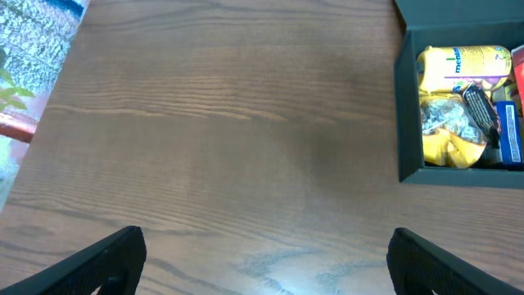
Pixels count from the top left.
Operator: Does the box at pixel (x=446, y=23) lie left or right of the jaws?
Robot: right
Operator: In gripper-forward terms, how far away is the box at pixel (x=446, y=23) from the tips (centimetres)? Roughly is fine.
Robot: 29 centimeters
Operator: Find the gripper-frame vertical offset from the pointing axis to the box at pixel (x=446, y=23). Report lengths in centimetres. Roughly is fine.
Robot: up 7 centimeters
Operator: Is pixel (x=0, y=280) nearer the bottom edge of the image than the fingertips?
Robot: yes
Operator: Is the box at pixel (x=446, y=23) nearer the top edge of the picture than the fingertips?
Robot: yes
